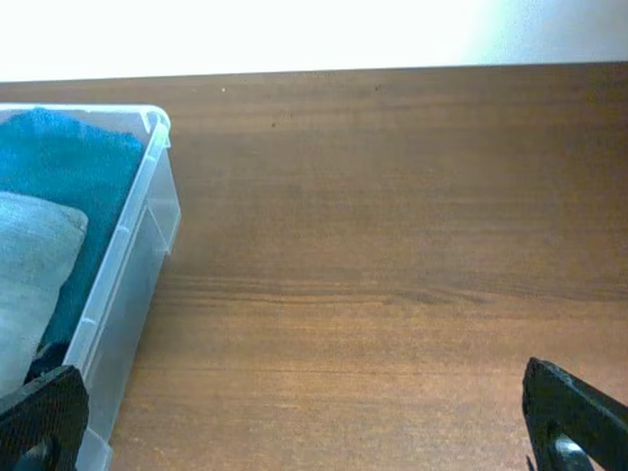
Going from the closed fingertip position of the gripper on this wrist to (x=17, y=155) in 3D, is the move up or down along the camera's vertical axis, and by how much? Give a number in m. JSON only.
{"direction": "up", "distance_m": 0.114}

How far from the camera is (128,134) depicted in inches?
17.03

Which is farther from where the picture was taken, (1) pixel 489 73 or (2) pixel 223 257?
(1) pixel 489 73

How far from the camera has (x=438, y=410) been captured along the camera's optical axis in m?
0.388

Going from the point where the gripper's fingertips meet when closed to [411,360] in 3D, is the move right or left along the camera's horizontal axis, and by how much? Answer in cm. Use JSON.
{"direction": "right", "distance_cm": 9.9}

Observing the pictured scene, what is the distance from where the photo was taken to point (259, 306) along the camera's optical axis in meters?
0.445

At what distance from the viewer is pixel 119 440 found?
367 millimetres

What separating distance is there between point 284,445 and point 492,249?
30.7 cm

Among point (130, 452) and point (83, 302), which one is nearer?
point (83, 302)

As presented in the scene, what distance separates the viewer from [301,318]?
1.437 feet

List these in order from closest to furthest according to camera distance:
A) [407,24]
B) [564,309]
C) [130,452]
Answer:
[130,452], [564,309], [407,24]

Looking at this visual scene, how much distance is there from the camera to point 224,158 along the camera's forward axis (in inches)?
22.65

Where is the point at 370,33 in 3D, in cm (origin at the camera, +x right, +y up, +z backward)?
(8.7, 31.1, -65.6)

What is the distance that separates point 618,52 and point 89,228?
2.665ft

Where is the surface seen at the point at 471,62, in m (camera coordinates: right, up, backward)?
(0.255, 0.282, -0.703)

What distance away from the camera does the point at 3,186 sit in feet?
1.247

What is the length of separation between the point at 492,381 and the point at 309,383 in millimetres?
170

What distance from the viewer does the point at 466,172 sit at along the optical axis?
22.09 inches

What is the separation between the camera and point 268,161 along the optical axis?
1.876 feet

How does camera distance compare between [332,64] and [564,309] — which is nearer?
[564,309]

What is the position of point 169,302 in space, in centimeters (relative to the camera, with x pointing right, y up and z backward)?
(-15.5, -7.2, -44.6)

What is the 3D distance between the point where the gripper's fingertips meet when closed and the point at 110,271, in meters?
0.268

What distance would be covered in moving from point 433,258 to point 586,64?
18.94 inches

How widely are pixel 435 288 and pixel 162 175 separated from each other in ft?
1.017

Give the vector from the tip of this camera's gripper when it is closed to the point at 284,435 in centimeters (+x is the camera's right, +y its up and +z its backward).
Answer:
(-2.0, -14.1, -27.8)

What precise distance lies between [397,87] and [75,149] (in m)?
0.473

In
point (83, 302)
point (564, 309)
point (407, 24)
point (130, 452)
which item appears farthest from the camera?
point (407, 24)
